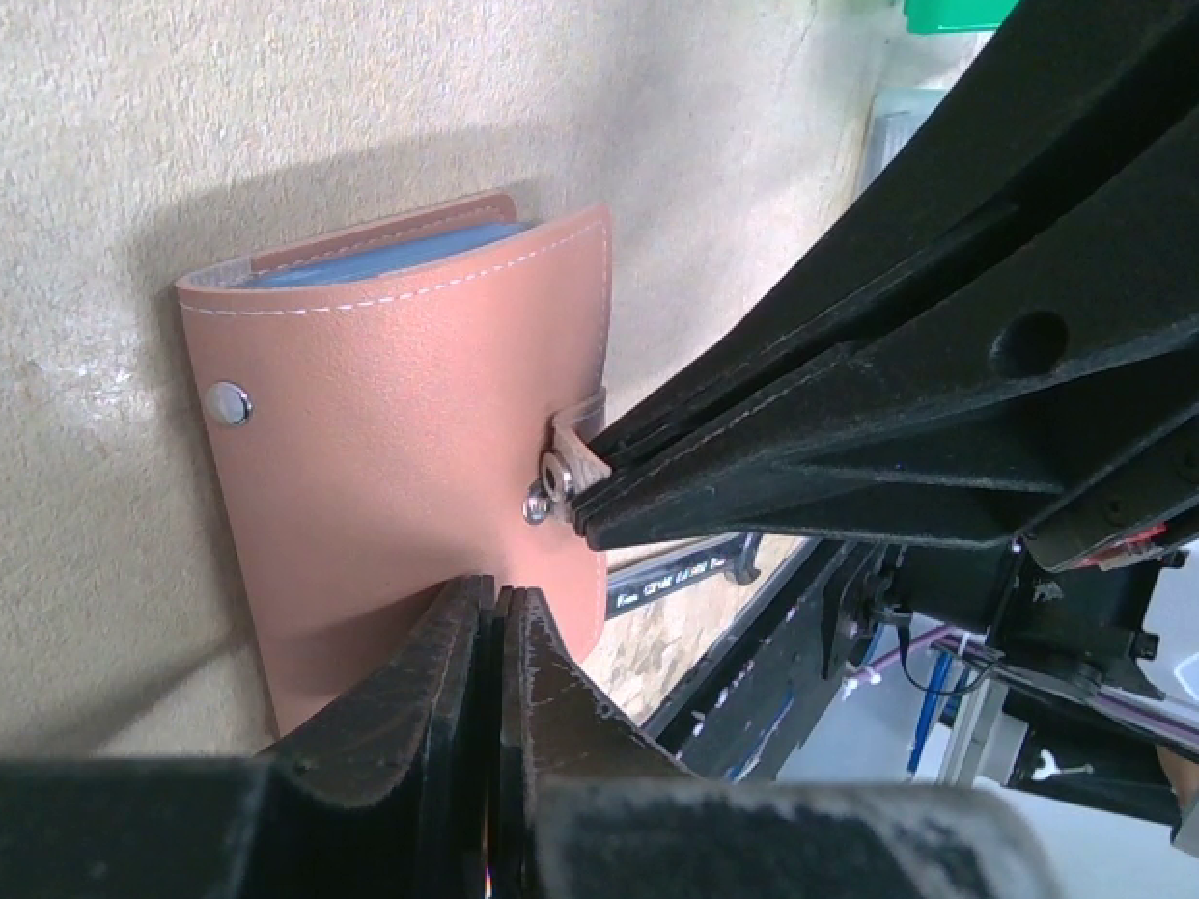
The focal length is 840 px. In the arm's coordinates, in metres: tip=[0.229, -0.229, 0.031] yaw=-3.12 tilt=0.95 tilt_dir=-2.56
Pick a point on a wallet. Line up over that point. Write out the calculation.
Wallet: at (398, 340)
Going straight down, the gripper lands at: (387, 547)
Gap right in the picture ≈ -0.018 m
Gap up in the picture ≈ 0.049 m
Picture right, in the arm's axes = (cos(yaw), sin(yaw)) = (cos(-3.12), sin(-3.12)) = (-1.000, -0.022)
Picture up, in the arm's axes = (-sin(yaw), cos(yaw)) = (0.022, -1.000)
Move = gap right · picture right + gap up · picture up = -0.018 · (-1.000, -0.022) + 0.049 · (0.022, -1.000) = (0.019, -0.049) m
Target = tip + move = (0.229, -0.229) + (0.019, -0.049) = (0.248, -0.278) m
Length of the move = √(0.019² + (-0.049)²) = 0.053 m
Lined up to begin with (within 0.02 m)? 0.053 ≥ 0.02, so no
